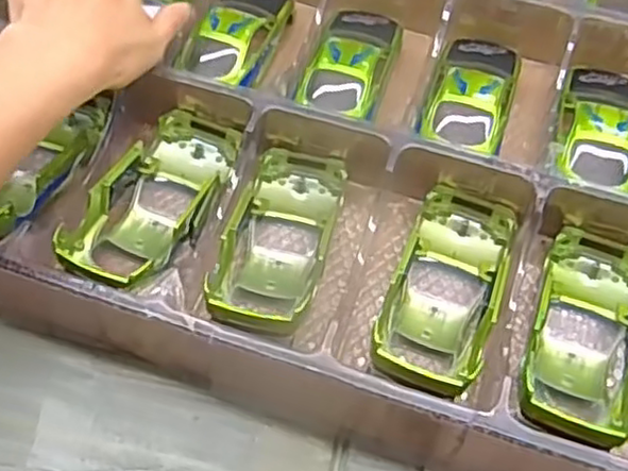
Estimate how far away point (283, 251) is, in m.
0.372
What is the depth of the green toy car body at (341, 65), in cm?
46.2
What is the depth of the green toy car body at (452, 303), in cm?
37.0
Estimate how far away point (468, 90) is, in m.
0.435
